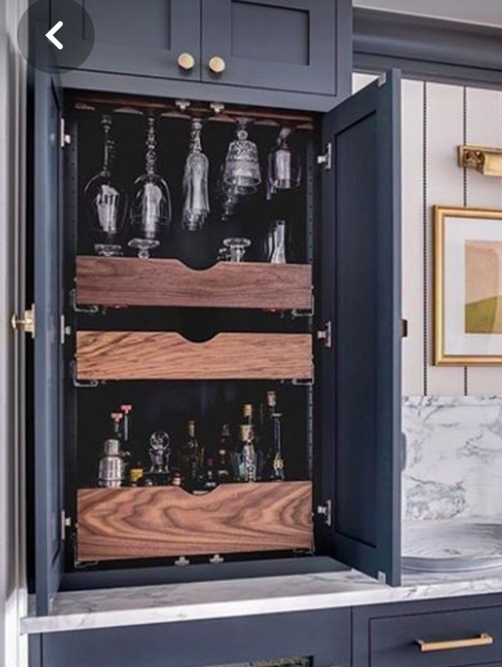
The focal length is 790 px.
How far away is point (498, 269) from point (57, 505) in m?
1.66

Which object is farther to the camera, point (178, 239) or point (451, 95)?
point (451, 95)

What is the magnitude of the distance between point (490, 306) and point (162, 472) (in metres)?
1.26

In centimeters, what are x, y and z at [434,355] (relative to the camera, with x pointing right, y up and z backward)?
(60, -7, -260)

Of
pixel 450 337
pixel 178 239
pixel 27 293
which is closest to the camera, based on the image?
pixel 27 293

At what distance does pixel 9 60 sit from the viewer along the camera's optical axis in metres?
1.60

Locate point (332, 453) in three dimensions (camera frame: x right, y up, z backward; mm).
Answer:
(216, -319, -2100)

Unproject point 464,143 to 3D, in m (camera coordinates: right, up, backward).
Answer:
(0.72, 0.64, -2.67)

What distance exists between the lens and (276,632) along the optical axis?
182 centimetres

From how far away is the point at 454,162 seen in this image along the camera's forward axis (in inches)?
105

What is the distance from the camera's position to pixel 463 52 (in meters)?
2.62

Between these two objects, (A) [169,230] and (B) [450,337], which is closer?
(A) [169,230]

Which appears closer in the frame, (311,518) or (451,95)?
(311,518)

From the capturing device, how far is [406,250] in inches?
102

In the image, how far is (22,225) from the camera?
1761mm

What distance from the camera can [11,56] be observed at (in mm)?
1637

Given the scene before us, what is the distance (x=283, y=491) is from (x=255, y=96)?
1.03m

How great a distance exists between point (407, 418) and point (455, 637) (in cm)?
79

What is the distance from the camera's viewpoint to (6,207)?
1.59 meters

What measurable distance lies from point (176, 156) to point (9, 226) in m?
0.65

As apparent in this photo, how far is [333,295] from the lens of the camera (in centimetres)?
210

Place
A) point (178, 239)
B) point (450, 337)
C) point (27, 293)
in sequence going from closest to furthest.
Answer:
point (27, 293), point (178, 239), point (450, 337)

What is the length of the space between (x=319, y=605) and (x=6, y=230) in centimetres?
108
